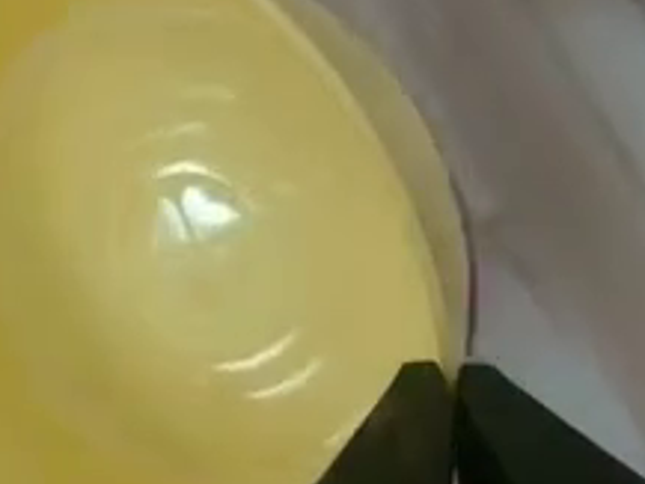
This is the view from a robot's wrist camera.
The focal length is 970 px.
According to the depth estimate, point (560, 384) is 0.260 m from the camera.
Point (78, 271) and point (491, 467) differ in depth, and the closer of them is point (491, 467).
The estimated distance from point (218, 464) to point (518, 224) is 0.122 m.
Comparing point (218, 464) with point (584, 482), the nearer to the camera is point (584, 482).
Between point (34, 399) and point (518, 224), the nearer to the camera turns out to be point (34, 399).
